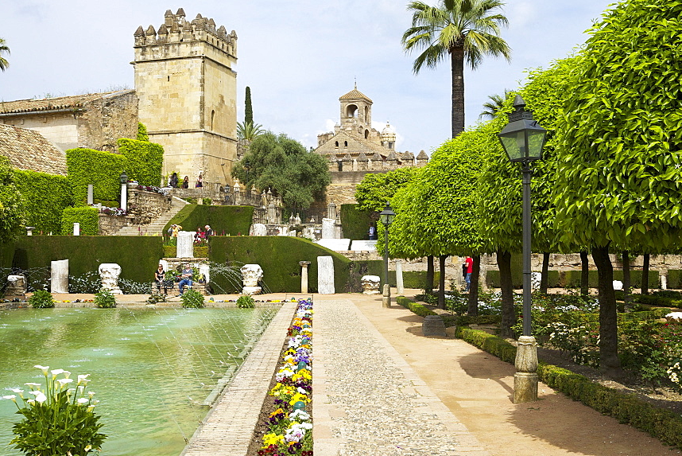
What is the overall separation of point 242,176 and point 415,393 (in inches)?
1892

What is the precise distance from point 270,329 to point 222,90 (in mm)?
42247

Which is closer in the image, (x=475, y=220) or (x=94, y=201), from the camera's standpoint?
(x=475, y=220)

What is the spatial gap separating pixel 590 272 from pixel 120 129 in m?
30.7

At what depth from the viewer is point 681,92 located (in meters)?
5.40

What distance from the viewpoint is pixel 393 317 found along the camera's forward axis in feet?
58.7

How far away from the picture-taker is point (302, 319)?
53.3 ft

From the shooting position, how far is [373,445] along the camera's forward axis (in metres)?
5.83

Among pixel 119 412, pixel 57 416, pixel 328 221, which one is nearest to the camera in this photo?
pixel 57 416

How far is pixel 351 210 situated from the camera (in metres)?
46.9

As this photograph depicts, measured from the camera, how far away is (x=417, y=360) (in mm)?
10901

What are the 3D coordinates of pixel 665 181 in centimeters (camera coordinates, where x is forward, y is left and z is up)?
(526, -265, 38)

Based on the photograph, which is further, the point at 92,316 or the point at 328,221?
the point at 328,221

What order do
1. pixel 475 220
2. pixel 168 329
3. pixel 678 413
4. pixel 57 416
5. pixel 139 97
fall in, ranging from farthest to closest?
pixel 139 97
pixel 168 329
pixel 475 220
pixel 678 413
pixel 57 416

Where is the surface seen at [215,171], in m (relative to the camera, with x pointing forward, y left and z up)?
(53.24, 10.55, 4.76)

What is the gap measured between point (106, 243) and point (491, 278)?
17.0 m

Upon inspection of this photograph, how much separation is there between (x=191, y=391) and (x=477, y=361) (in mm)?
4818

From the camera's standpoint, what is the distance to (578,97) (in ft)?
20.7

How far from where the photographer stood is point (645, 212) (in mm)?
5275

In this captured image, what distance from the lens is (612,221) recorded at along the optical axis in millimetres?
5538

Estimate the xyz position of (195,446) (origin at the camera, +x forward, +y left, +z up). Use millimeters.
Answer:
(5548, 1268, -1909)

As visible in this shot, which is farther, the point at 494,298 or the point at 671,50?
the point at 494,298

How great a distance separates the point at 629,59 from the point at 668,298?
17.9 m
